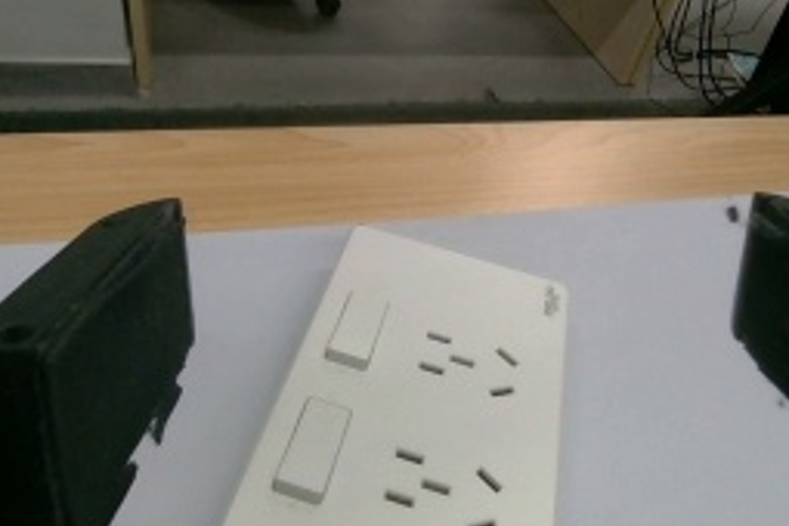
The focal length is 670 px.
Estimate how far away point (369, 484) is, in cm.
18.3
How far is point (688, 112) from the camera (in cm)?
169.1
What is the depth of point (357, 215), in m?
0.333
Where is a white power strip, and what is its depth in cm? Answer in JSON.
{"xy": [400, 471], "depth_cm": 18.7}
